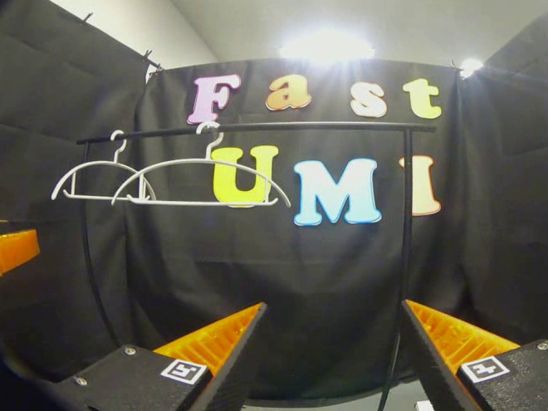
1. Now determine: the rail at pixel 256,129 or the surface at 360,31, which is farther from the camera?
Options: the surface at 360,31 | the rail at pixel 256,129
the surface at 360,31
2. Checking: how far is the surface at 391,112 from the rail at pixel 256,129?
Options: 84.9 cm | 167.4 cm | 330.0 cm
84.9 cm
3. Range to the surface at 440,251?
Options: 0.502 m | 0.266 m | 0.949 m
0.949 m
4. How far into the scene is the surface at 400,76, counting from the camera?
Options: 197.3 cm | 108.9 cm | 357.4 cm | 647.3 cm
108.9 cm
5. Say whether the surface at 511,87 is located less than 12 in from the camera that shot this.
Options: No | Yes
No
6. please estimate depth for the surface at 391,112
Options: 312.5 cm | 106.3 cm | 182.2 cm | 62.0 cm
106.3 cm
